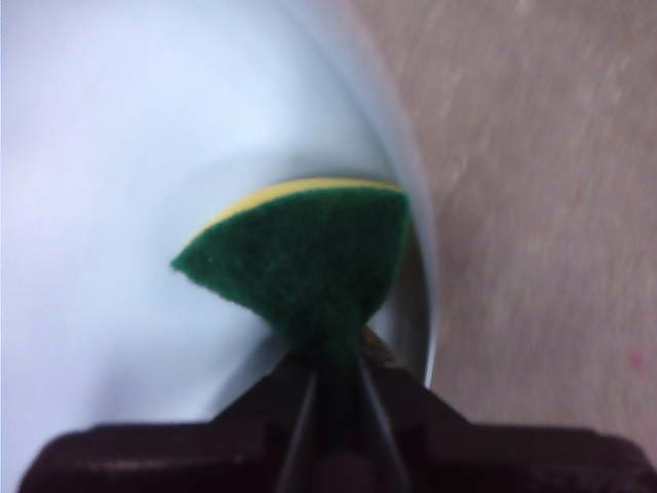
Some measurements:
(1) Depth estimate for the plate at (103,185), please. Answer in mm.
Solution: 224
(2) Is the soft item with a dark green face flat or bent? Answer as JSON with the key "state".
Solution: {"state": "bent"}
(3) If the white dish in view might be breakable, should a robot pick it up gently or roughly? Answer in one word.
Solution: Gently
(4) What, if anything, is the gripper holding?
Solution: The gripper is holding a green and yellow sponge.
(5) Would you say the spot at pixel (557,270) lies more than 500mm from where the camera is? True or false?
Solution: False
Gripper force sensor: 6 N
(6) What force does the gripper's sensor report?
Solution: The gripper's sensor reports a force of 6 N.
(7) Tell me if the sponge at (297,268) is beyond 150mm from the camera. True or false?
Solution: False
